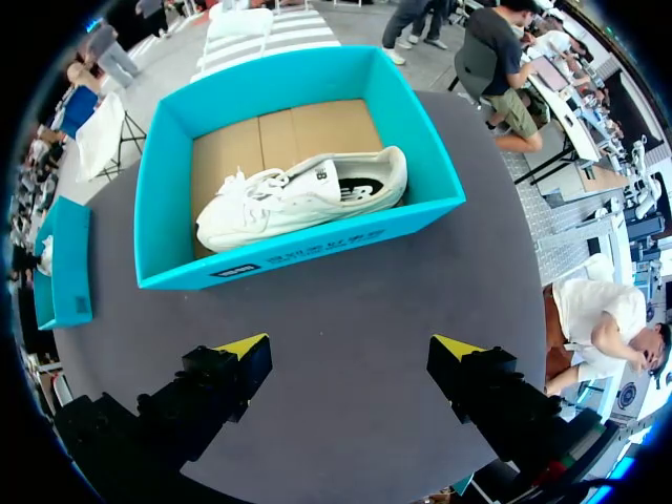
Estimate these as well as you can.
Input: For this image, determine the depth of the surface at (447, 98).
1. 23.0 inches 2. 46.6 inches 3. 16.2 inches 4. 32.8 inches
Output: 3. 16.2 inches
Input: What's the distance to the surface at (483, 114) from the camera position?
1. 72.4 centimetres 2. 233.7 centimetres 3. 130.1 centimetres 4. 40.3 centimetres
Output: 3. 130.1 centimetres
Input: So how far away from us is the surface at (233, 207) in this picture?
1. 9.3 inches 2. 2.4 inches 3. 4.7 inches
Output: 1. 9.3 inches
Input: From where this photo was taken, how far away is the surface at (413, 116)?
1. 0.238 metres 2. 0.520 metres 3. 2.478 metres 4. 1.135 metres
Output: 1. 0.238 metres
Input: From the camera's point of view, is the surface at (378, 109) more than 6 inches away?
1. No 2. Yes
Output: 2. Yes
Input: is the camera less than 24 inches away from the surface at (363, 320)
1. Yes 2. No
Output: 1. Yes
